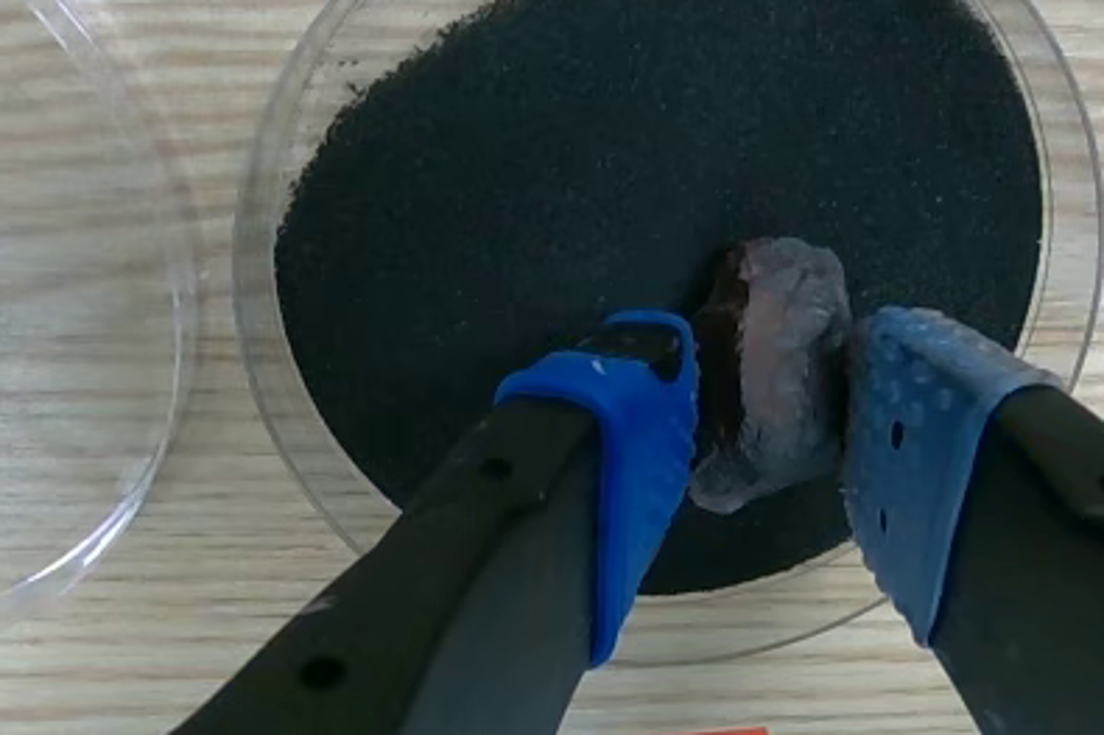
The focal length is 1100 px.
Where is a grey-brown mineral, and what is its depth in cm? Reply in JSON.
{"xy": [775, 370], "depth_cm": 13.9}
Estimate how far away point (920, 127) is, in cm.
11.7
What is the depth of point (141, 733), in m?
0.14
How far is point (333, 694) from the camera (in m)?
0.08
